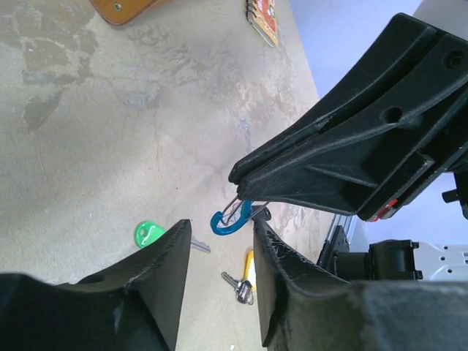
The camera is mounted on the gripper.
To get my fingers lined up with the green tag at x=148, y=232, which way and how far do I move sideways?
My estimate is 64 mm left.
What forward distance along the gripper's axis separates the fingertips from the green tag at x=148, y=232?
The green tag at x=148, y=232: 42 mm.
